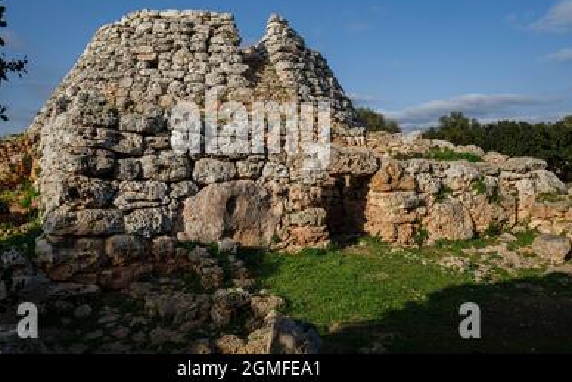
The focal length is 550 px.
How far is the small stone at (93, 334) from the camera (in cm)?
916.4
